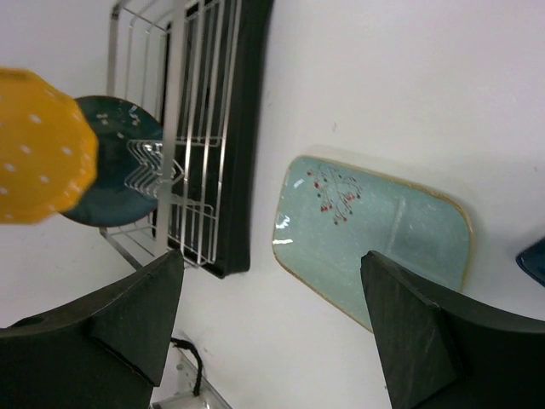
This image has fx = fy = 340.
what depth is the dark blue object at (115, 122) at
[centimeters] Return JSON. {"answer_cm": 54.4}
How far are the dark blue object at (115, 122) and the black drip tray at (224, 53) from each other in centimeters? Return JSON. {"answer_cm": 22.9}
